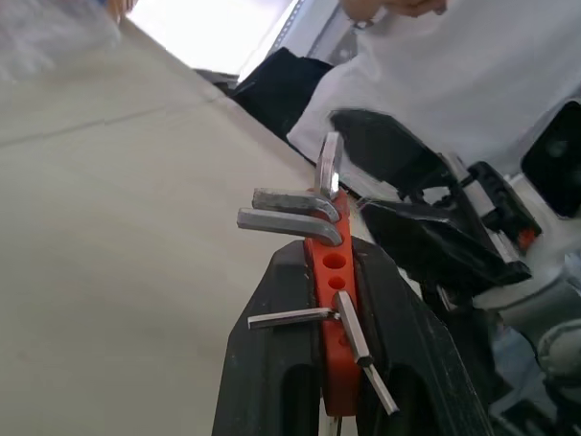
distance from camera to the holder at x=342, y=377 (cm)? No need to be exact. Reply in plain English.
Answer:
Around 6 cm.
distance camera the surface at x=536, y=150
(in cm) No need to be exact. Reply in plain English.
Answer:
18 cm.
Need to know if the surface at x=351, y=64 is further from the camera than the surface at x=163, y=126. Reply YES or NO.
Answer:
YES
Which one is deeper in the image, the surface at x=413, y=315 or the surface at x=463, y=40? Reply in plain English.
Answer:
The surface at x=463, y=40, by depth.
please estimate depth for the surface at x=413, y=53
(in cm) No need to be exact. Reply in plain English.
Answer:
Somewhere near 54 cm.
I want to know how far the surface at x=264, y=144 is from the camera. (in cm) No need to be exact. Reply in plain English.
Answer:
58 cm from the camera.
